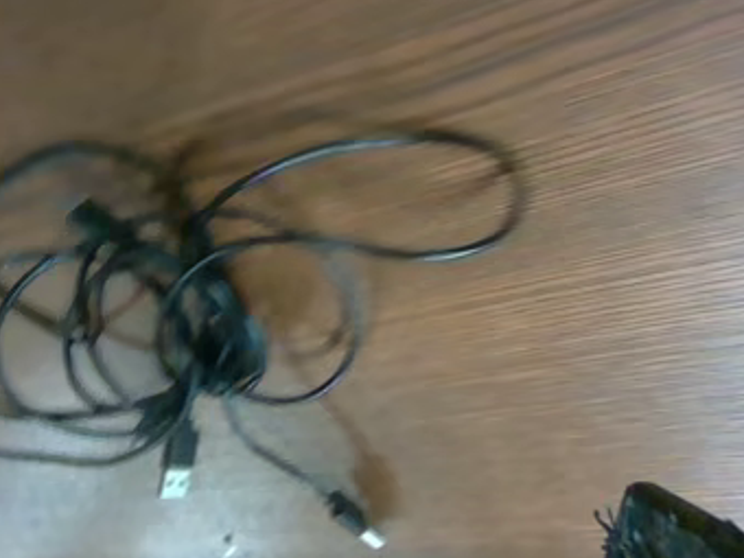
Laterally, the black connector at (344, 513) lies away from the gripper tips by 2.9 centimetres to the right.
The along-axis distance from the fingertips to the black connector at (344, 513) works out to 17.0 centimetres.
